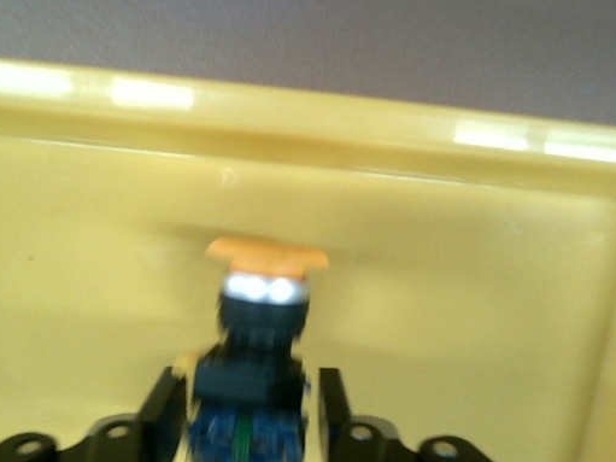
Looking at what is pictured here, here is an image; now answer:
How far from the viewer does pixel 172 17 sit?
0.547ft

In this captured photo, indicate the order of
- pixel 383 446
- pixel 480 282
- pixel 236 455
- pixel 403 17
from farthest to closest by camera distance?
pixel 480 282 > pixel 403 17 > pixel 236 455 > pixel 383 446

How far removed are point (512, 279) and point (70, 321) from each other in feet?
0.594

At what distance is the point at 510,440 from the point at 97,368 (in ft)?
0.593

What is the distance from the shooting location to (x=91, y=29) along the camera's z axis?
165mm

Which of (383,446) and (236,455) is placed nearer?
(383,446)

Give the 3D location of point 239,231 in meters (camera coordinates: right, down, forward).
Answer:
(-0.027, 0.000, 0.183)

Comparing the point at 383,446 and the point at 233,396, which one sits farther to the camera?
the point at 233,396

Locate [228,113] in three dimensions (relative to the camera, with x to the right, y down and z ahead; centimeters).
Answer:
(-2.6, -3.9, 15.3)

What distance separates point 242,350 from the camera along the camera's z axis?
0.159 metres

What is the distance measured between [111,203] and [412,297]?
0.413 feet

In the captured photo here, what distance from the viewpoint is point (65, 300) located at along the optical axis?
18.0 cm

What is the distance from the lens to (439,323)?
198 millimetres

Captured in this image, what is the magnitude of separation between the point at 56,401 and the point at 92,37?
0.474 feet

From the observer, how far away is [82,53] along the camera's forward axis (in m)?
0.166

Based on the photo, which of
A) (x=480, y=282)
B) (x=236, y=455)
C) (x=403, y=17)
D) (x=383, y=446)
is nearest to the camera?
(x=383, y=446)

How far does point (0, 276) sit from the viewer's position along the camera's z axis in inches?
6.93

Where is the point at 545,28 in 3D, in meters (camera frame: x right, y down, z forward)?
(0.091, -0.077, 0.180)

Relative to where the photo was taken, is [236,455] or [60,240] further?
[60,240]

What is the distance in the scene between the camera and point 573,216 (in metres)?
0.195

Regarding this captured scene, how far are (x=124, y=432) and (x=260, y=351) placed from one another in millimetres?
54

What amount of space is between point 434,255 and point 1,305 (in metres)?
0.174

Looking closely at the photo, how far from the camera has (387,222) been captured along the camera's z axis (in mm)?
188
